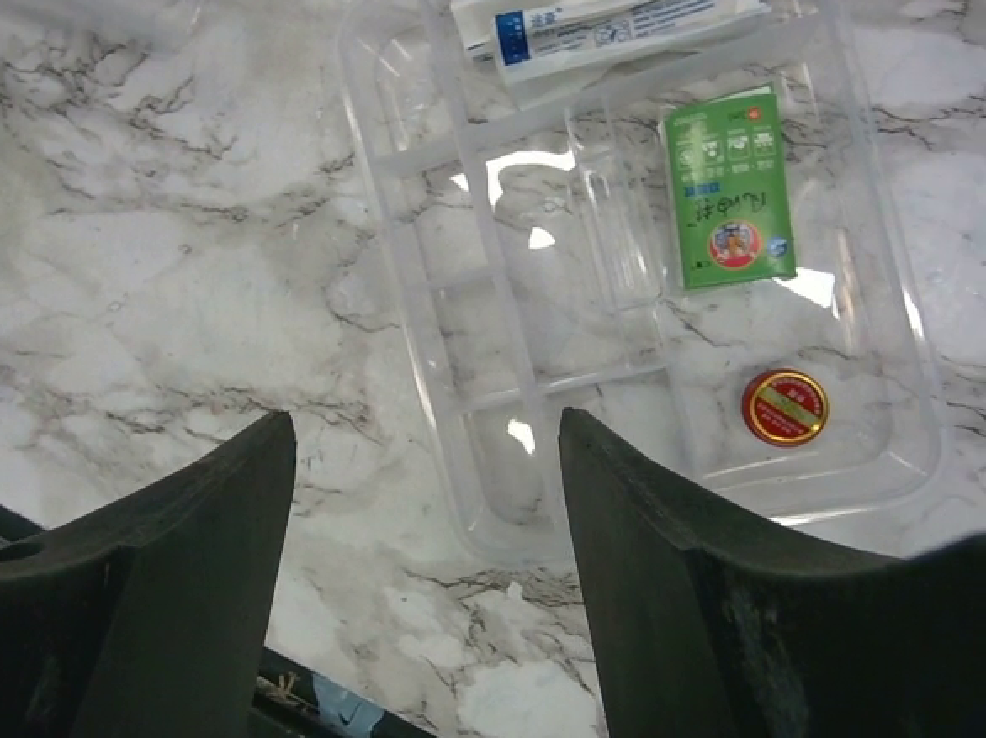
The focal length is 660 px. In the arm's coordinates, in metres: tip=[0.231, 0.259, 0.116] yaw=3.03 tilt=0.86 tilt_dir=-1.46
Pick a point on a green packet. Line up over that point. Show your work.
Green packet: at (726, 148)
Spot straight below the gripper: (504, 379)
Offset right in the picture ≈ 0.074 m
Offset up in the picture ≈ 0.075 m
Picture right, in the arm's axes = (cos(yaw), sin(yaw)) = (cos(3.03), sin(3.03)) = (-0.994, 0.111)
Picture up, in the arm's axes = (-sin(yaw), cos(yaw)) = (-0.111, -0.994)
Move = offset right · picture right + offset up · picture up = 0.074 · (-0.994, 0.111) + 0.075 · (-0.111, -0.994) = (-0.082, -0.066) m
Target = tip + move = (0.231, 0.259) + (-0.082, -0.066) = (0.149, 0.193) m
Length of the move = √((-0.082)² + (-0.066)²) = 0.105 m
Already lined up (within 0.02 m)? 0.105 ≥ 0.02, so no
